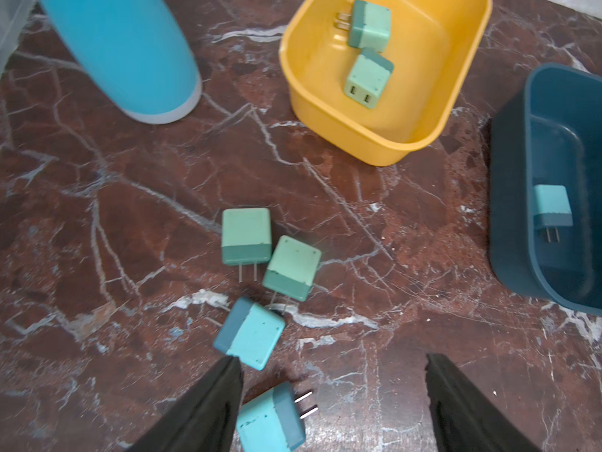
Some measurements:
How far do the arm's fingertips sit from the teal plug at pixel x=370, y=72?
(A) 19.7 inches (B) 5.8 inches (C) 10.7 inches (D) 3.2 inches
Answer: C
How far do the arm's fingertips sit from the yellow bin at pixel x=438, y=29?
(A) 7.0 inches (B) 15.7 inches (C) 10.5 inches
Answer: B
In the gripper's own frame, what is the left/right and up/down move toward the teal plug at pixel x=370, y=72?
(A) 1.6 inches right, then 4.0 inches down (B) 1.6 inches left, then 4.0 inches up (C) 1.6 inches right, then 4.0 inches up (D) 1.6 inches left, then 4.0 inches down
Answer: C
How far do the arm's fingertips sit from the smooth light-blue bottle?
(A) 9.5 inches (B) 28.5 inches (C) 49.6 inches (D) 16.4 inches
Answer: A
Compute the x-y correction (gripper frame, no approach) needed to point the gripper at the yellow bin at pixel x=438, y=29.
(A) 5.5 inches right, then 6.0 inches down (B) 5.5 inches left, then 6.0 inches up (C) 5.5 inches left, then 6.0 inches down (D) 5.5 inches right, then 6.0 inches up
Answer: D
